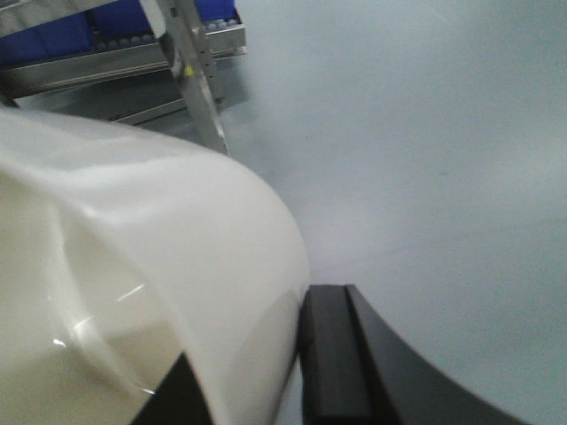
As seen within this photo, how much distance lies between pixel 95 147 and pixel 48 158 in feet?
0.04

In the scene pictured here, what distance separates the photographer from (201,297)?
9.1cm

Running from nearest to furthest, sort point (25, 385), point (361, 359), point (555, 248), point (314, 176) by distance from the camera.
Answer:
point (361, 359) < point (25, 385) < point (555, 248) < point (314, 176)

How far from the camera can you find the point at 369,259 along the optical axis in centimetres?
120.9

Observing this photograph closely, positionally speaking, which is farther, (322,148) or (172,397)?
(322,148)

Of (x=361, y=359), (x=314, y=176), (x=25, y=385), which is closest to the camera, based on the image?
(x=361, y=359)

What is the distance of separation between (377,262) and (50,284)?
3.584 feet

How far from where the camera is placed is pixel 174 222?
99 mm

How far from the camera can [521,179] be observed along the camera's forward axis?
4.155 feet

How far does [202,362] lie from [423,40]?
1834 mm

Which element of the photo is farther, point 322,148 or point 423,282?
point 322,148

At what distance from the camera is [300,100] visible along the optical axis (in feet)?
5.34

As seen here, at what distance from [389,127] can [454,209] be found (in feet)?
1.25

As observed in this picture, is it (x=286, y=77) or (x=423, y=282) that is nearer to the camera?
(x=423, y=282)

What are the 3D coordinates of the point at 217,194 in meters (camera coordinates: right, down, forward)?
(-0.017, -0.001, 0.113)

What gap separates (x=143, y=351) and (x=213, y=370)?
108 millimetres

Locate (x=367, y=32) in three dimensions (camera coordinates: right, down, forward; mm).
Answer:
(344, -680, 1803)

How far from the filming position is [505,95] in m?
1.46

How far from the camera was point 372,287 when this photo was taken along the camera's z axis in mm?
1167

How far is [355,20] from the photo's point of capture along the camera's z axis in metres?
1.86

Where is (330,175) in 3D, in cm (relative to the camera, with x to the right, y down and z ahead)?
(15.2, -7.2, 141.4)

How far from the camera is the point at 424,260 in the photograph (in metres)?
1.18

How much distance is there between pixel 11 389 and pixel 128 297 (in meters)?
0.05
